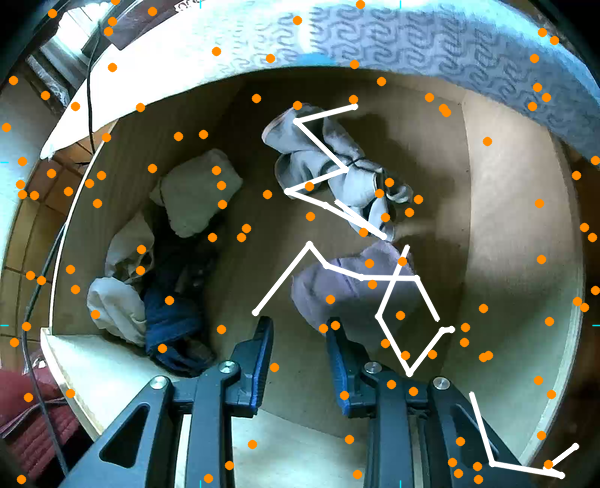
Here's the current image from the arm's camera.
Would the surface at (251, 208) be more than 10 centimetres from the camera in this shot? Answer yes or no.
Yes
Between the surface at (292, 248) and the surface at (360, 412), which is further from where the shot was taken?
The surface at (292, 248)
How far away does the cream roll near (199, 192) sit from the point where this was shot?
18.4 centimetres
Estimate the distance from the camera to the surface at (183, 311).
18.0 centimetres
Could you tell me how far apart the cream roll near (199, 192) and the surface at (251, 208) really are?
5.0 centimetres
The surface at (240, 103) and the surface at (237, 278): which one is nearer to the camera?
The surface at (237, 278)
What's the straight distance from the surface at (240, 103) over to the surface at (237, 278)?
22.0 centimetres
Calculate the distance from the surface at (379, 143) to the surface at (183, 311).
23.1 centimetres
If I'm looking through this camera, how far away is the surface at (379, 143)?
18.3 centimetres
